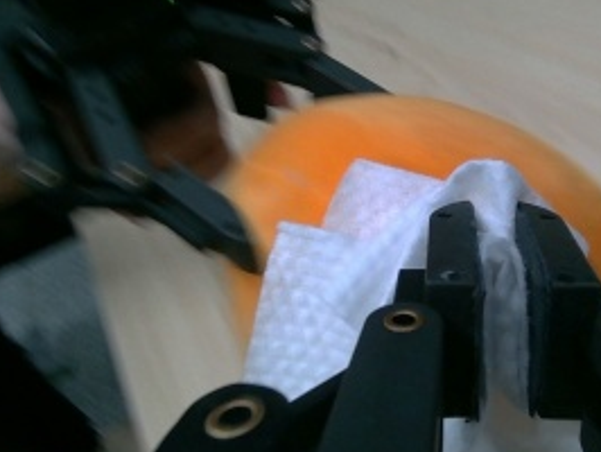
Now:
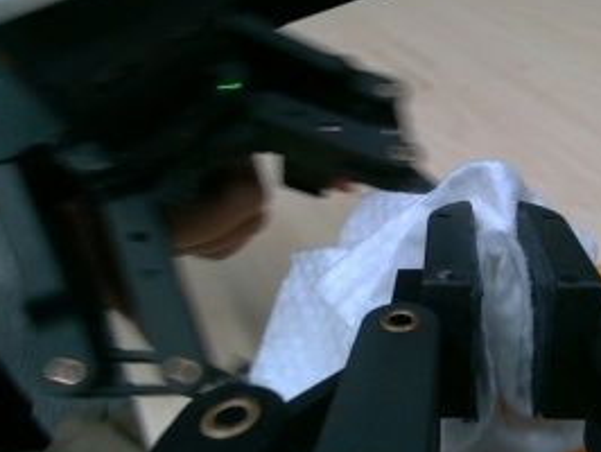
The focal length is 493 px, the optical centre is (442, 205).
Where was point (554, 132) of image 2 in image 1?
[526, 70]
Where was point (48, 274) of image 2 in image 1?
moved
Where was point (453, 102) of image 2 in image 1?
[422, 62]
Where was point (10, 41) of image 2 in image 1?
moved
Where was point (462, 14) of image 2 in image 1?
out of view
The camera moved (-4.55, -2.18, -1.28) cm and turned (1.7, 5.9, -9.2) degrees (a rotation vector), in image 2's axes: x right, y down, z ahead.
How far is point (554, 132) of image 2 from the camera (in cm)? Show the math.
Match in image 1: (526, 70)
Lens distortion: small
Without the rotation = (526, 70) rotated by (-1.7, -5.9, 9.2) degrees = (493, 98)
Shift in x = 493 − 554 = -61 px
Pixels from centre = 493 − 442 = 51 px
Depth = (focal length × move right − pixels from centre × move ahead) / shift = (493 × (-4.55) − 51 × (-1.28)) / (-61) = (-2243.15 − (-65.28)) / (-61) = -2177.87 / (-61) = 35.7 cm
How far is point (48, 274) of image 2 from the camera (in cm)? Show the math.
Match in image 1: it moved, so can't triangulate
Estimated depth ≈ 10.8 cm
